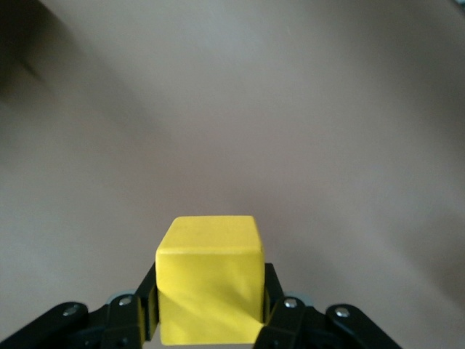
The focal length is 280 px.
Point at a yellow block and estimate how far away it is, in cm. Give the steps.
Position in the image: (208, 257)
Endpoints: (157, 281), (264, 278)
Size in pixels = sqrt((264 - 157)**2 + (281 - 278)**2) = 107 px
Real size ~ 5.0 cm
Depth = focal length * real size / size in pixels = 280 * 5.0 / 107 = 13.1 cm
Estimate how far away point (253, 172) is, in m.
0.437
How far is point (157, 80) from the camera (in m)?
0.433
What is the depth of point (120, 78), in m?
0.441
